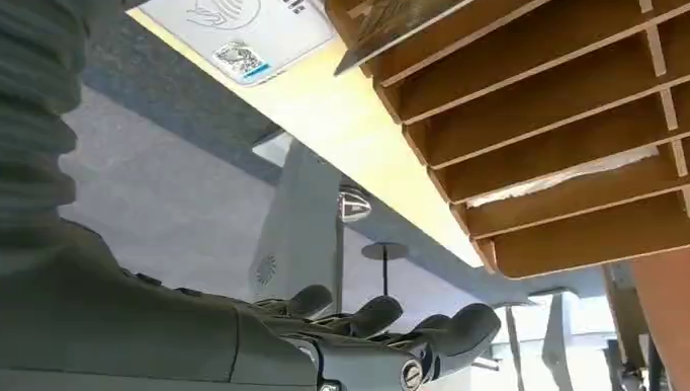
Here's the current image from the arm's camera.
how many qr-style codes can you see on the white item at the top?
just one
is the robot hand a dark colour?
yes, the robot hand is dark grey or black.
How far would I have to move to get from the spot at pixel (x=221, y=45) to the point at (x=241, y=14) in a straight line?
About 24 millimetres.
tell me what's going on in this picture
it's an upside-down looking view of a robot hand near a table with a divided organizer on it, in an indoor room.
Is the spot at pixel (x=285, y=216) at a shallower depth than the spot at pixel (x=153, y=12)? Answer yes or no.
No.
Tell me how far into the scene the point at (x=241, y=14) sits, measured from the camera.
About 225 millimetres.
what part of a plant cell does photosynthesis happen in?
the chloroplasts
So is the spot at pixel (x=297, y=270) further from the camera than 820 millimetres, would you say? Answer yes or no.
Yes.
